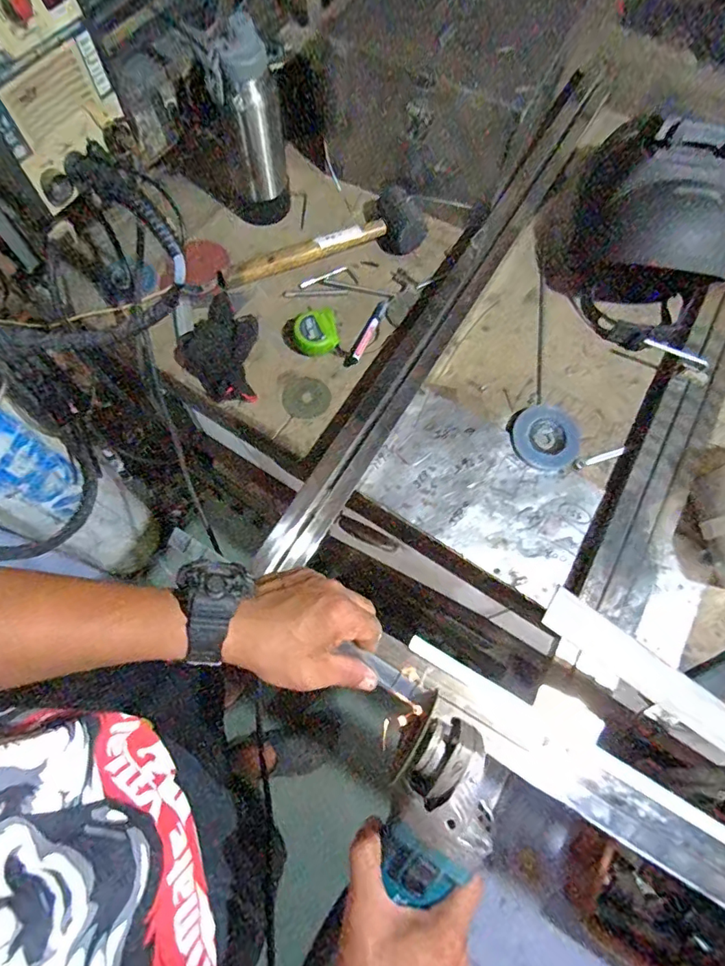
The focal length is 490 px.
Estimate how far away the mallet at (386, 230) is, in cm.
77.8
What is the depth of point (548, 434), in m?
0.699
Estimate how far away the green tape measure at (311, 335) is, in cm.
73.1
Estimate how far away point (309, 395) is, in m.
0.722
